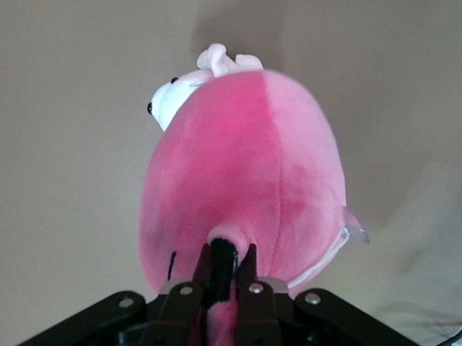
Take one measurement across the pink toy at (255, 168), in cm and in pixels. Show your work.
Real span ≈ 12.2 cm
Endpoints: (148, 168), (341, 168)
Span in the image = 341 − 148 = 193 px
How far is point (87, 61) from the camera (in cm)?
50.3
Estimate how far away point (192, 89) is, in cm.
36.5
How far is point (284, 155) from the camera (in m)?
0.184
